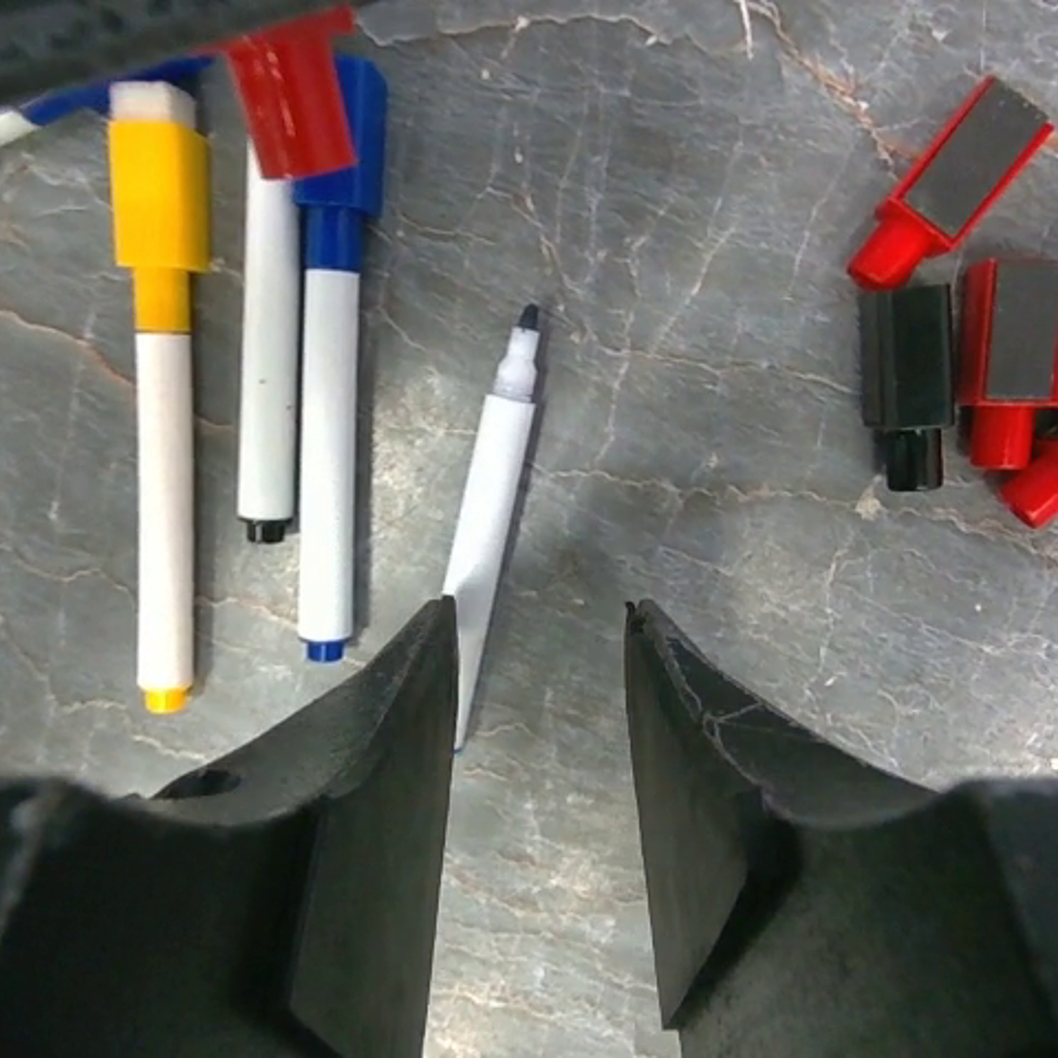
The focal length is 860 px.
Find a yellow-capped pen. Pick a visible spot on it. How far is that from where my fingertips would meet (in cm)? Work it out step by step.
Where the fingertips would meet: at (540, 629), depth ≈ 14.9 cm
Yellow-capped pen: at (157, 148), depth ≈ 14.4 cm
Forward = object depth - fingertip depth = 14.4 - 14.9 = -0.5 cm
Right of the fingertips ≈ -6.5 cm
Down from the fingertips ≈ -8.2 cm
Total distance = √(forward² + right² + down²) = √((-0.5)² + (-6.5)² + (-8.2)²) = 10.5 cm
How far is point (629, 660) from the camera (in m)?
0.138
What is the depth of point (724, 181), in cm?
14.7
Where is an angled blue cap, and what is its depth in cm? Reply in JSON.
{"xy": [347, 188], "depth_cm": 14.2}
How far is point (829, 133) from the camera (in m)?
0.144
